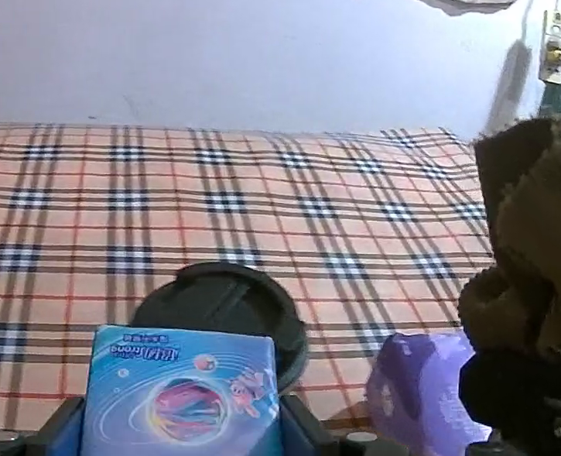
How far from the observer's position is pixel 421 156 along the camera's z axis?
789 mm

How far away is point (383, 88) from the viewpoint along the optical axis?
1.22m

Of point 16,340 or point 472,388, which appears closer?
point 472,388

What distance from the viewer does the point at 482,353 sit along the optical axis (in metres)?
0.14

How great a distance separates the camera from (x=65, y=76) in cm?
106.3

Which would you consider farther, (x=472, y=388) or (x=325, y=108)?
(x=325, y=108)

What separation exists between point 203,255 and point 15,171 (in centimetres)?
23.7

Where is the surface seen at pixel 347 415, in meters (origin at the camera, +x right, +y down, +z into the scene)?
(0.049, 0.128, 0.388)

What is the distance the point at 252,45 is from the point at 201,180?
1.918 ft

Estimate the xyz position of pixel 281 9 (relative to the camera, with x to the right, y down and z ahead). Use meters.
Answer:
(0.012, -0.429, 1.086)

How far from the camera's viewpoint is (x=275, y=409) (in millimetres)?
140

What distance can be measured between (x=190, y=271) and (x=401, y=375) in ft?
0.47

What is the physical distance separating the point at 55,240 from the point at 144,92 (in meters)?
0.69

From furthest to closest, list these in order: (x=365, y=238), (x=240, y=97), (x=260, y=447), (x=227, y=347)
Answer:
(x=240, y=97) > (x=365, y=238) > (x=227, y=347) > (x=260, y=447)

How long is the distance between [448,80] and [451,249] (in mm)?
749

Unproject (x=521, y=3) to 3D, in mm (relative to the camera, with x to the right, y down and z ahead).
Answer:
(559, -509, 1164)

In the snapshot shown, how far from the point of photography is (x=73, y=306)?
42.5cm

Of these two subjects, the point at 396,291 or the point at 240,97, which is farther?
the point at 240,97

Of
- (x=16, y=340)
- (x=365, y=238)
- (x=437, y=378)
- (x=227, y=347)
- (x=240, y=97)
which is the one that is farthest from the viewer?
(x=240, y=97)

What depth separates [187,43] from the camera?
1085mm

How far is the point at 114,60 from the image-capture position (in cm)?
107.2

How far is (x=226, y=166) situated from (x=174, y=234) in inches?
6.00

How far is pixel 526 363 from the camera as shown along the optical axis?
0.415 feet
